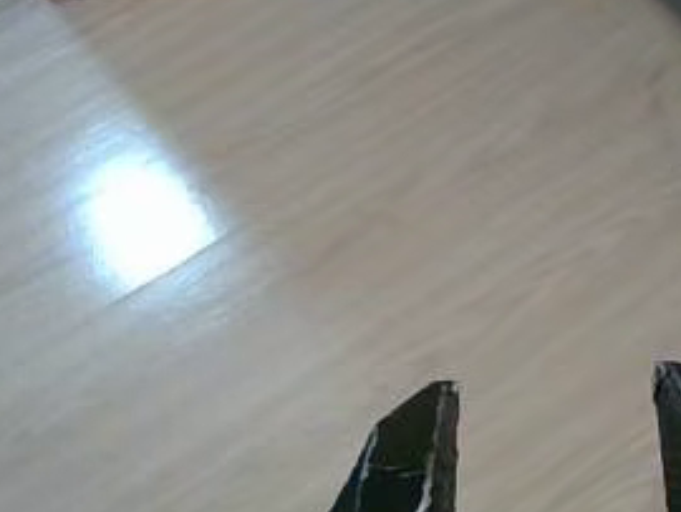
[request] Estimate, in the real 3D scene, the distance from pixel (306, 147) to pixel (664, 276).
[reply] around 32.6 centimeters
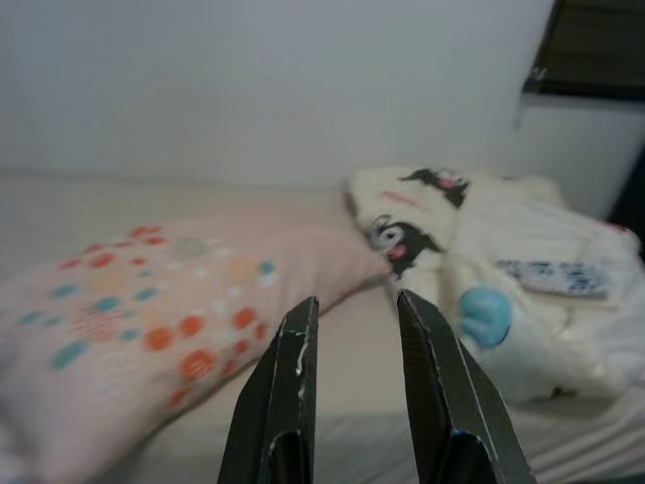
[request] Estimate, in the real 3D scene, the distance from pixel (298, 412) to pixel (406, 221).
[reply] around 89.0 centimeters
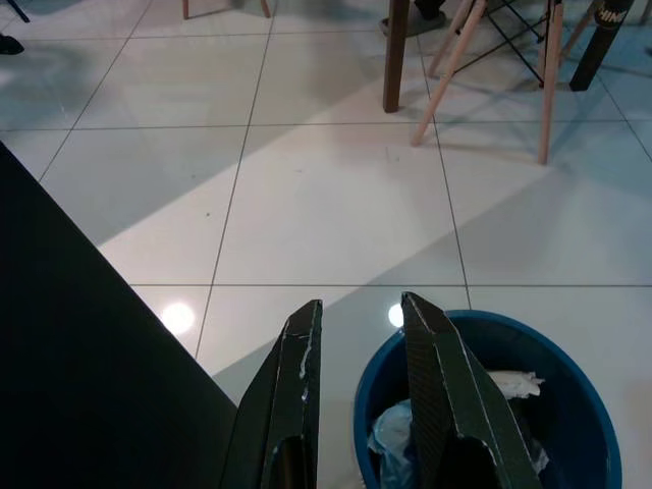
[request] Estimate, in the real 3D scene, the distance from pixel (279, 341) to pixel (482, 173).
[reply] around 107.0 centimeters
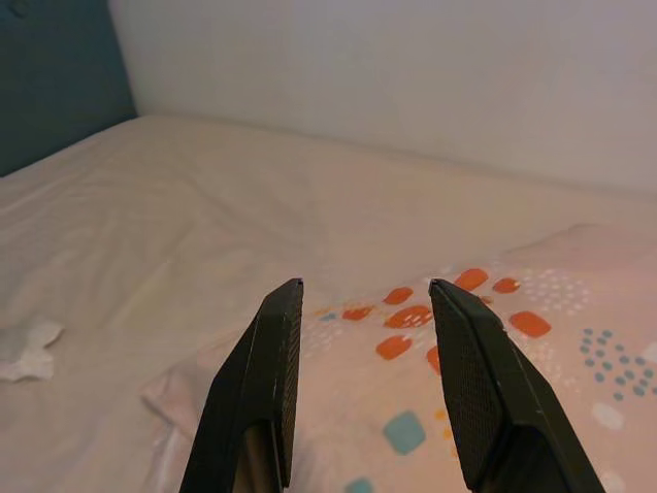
[request] Estimate, in the real 3D scene, the distance from pixel (357, 425) to pixel (253, 396).
[reply] around 24.0 centimeters
